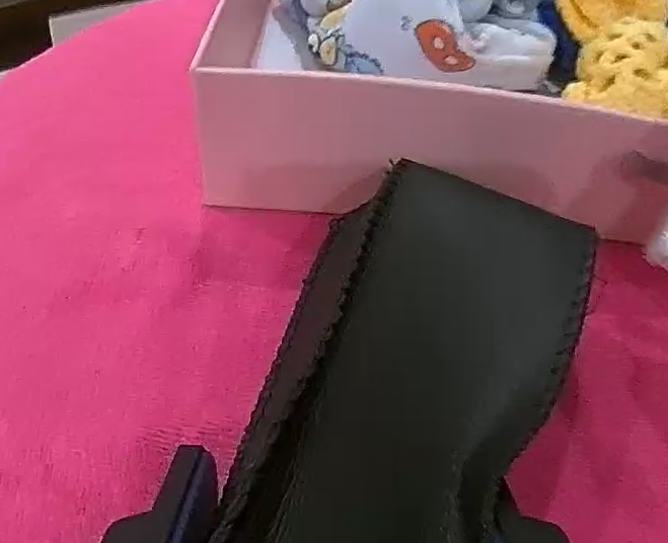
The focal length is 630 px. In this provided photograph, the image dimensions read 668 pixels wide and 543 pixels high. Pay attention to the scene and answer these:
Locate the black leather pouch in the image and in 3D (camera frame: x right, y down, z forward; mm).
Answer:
(393, 491), at (10, 36, 99)

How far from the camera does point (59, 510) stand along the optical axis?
0.408ft

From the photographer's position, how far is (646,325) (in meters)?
0.17

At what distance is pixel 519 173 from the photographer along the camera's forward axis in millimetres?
175

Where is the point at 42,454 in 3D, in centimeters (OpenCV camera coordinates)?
(-6.9, 4.2, 13.3)

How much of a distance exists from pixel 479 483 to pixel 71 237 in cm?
14.0

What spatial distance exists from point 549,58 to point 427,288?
0.430 feet

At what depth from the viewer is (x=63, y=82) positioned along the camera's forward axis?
0.24m

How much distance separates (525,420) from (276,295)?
81mm

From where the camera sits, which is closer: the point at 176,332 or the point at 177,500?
the point at 177,500

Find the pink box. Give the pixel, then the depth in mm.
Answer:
(433, 152), 172 mm

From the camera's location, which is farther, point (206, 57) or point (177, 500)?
point (206, 57)

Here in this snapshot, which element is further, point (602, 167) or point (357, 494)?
point (602, 167)

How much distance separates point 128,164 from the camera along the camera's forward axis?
20.6 centimetres

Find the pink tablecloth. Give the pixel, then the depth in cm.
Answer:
(6, 369), 14.8 cm

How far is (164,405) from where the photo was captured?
0.478 feet

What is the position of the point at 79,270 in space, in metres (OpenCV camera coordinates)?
(-0.073, -0.001, 0.173)

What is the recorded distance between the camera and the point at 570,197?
0.593 ft

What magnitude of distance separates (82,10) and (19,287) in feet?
3.46

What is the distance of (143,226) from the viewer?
186 millimetres
